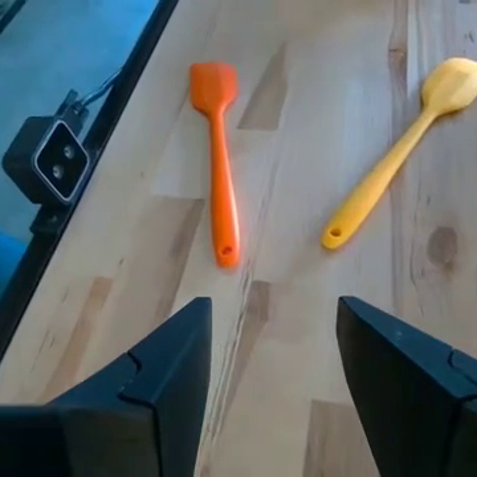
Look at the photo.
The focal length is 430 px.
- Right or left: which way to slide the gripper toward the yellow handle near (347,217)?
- Right
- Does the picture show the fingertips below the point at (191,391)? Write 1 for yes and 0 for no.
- 0
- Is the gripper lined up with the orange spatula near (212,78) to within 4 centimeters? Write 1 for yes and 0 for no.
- 0
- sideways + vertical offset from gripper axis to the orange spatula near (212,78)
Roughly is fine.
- 3 centimeters left / 6 centimeters up
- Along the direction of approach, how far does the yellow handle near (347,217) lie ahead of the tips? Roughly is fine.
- 16 centimeters
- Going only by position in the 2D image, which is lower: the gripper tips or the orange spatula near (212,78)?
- The gripper tips
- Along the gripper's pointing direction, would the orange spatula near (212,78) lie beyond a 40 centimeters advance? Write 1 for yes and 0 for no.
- 0
